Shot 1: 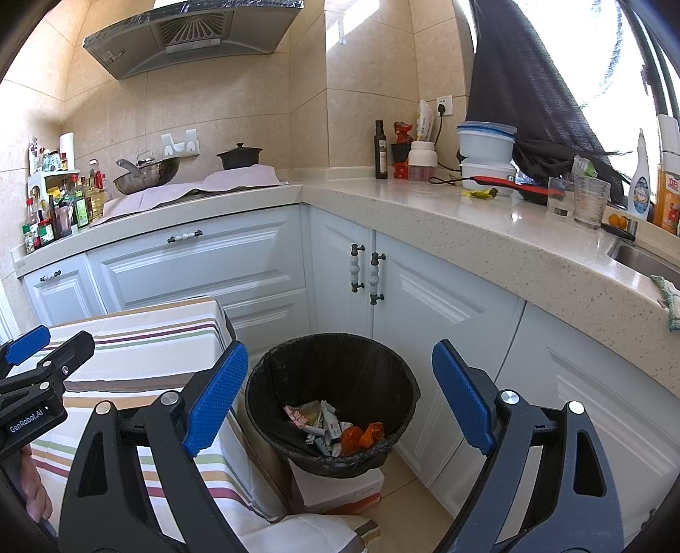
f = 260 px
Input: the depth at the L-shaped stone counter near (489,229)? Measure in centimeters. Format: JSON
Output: {"estimate_cm": 25.7}
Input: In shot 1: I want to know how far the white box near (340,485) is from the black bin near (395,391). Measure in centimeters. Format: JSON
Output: {"estimate_cm": 26.0}
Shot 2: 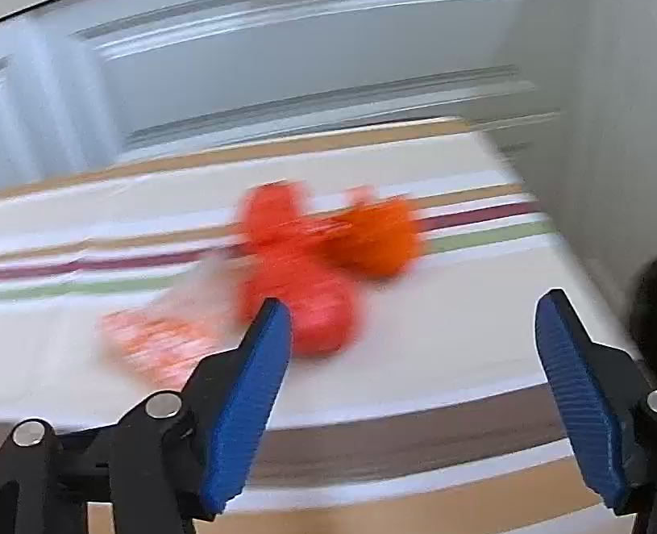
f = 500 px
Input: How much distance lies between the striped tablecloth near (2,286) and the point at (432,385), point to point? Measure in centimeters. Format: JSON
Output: {"estimate_cm": 29.0}
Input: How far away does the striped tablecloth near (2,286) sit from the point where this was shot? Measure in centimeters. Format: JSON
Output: {"estimate_cm": 29.5}
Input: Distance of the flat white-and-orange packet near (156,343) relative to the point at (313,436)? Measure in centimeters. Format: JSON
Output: {"estimate_cm": 8.6}
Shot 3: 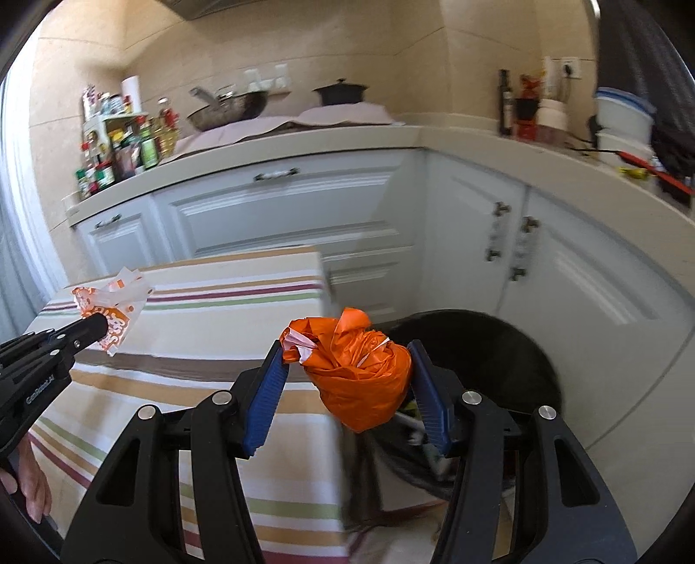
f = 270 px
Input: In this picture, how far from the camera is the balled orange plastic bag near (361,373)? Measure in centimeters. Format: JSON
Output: {"estimate_cm": 8.9}
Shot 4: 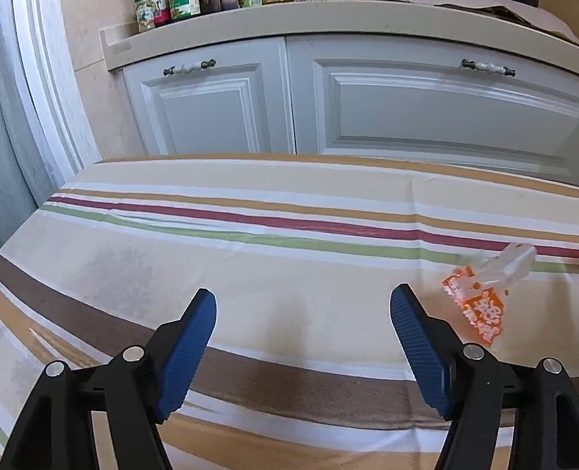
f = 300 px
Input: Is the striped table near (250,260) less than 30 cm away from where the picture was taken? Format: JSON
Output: {"estimate": true}
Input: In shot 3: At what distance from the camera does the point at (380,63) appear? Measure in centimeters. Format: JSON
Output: {"estimate_cm": 92.6}
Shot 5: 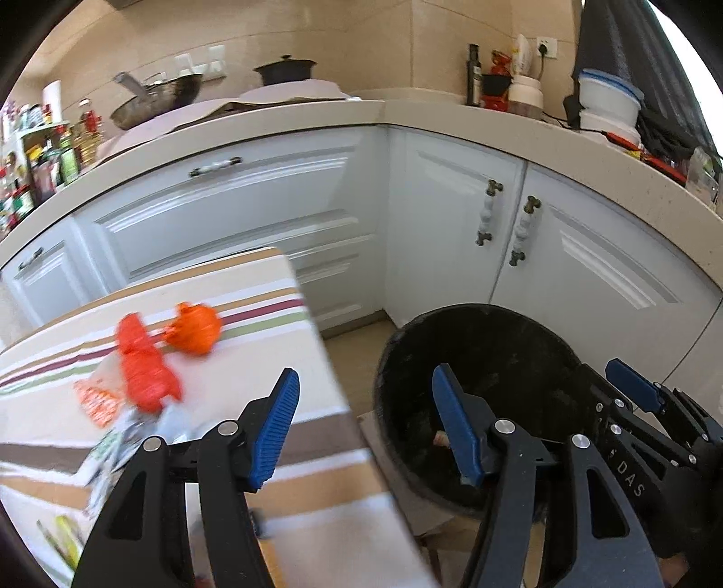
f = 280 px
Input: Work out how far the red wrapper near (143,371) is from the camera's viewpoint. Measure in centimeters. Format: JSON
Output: {"estimate_cm": 14.3}
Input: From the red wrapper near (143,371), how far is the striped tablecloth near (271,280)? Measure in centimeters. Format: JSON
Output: {"estimate_cm": 16.8}
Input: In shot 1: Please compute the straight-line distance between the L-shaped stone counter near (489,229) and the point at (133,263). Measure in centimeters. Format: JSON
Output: {"estimate_cm": 92.6}
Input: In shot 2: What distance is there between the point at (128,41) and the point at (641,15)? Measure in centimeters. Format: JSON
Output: {"estimate_cm": 69.1}
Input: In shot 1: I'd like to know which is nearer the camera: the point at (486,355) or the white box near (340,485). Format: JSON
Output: {"estimate": "point at (486,355)"}
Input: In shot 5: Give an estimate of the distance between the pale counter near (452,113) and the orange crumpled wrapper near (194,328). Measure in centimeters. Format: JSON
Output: {"estimate_cm": 48.1}
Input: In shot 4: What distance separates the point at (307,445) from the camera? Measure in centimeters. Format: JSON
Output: {"estimate_cm": 11.9}
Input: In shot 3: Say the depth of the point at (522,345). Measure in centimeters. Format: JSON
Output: {"estimate_cm": 32.2}
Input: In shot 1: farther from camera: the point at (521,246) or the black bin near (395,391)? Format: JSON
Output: {"estimate": "black bin near (395,391)"}
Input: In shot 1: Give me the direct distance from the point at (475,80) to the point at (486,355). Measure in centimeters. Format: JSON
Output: {"estimate_cm": 97.1}
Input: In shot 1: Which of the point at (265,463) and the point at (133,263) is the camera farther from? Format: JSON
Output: {"estimate": "point at (133,263)"}
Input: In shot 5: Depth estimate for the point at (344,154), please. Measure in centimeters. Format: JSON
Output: {"estimate_cm": 59.1}
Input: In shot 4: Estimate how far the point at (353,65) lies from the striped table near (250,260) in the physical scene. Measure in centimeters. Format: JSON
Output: {"estimate_cm": 44.7}
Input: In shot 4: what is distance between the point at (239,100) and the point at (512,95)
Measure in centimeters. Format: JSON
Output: {"estimate_cm": 57.0}
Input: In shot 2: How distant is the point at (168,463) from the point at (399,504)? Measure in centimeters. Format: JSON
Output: {"estimate_cm": 12.5}
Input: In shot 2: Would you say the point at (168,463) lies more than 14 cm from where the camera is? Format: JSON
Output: {"estimate": false}
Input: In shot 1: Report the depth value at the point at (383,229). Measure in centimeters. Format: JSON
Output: {"estimate_cm": 45.5}
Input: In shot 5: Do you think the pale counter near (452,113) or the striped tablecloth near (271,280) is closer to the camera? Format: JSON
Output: {"estimate": "striped tablecloth"}
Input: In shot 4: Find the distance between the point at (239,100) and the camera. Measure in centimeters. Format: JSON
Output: {"estimate_cm": 55.5}
